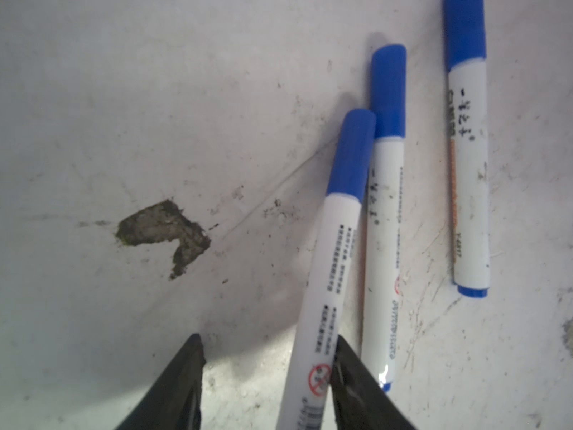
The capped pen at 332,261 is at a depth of 8.5 centimeters.
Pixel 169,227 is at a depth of 8.9 centimeters.
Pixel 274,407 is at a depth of 11.1 centimeters.
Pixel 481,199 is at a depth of 11.8 centimeters.
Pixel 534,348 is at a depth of 16.3 centimeters.
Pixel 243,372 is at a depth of 10.4 centimeters.
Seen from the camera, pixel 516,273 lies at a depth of 15.1 centimeters.
